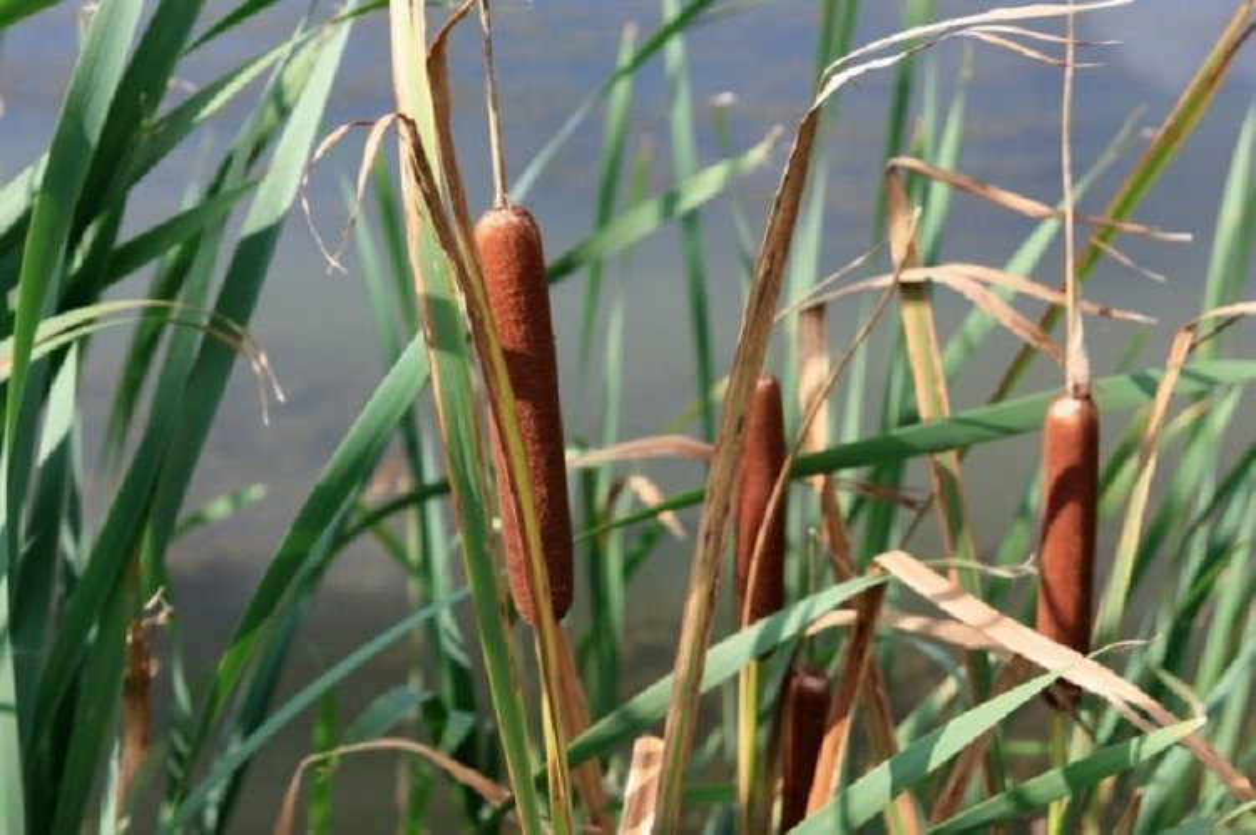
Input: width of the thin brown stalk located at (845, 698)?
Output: Best guess: 9 mm.
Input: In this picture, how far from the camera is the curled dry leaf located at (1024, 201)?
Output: Its depth is about 1154 mm.
